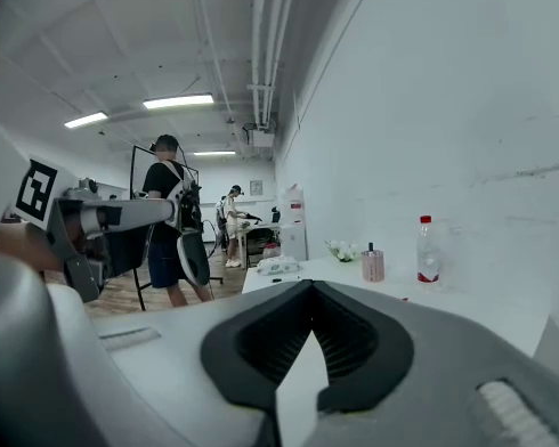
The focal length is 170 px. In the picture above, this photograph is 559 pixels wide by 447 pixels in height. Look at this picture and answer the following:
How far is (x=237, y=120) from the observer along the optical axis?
3.675 m

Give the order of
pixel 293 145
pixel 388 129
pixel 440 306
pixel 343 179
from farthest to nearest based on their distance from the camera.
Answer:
1. pixel 293 145
2. pixel 343 179
3. pixel 388 129
4. pixel 440 306

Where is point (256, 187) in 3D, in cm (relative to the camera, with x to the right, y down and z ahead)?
(-70.0, -103.7, 501.0)

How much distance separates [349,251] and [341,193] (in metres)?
0.420

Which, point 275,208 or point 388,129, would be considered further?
point 275,208

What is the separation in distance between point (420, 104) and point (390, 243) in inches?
21.11

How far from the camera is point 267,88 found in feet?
6.109

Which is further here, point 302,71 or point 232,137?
point 232,137

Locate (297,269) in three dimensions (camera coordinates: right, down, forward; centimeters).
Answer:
(7.7, 21.3, 78.5)

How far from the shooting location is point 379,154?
2.000 feet

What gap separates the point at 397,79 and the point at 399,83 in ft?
0.087

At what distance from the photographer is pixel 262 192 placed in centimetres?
500.9

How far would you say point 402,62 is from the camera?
351 millimetres

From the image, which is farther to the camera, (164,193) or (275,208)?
(275,208)

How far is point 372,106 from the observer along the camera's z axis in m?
0.585

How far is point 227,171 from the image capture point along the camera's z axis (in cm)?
500.8

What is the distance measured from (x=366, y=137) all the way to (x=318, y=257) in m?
1.187

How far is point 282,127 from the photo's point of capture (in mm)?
3161

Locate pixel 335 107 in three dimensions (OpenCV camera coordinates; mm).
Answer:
(351, -764, 934)

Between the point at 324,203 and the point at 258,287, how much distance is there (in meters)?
0.929

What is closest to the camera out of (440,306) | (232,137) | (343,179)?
(440,306)

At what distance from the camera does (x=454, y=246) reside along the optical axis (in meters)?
0.326

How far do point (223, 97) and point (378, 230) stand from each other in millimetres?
3823
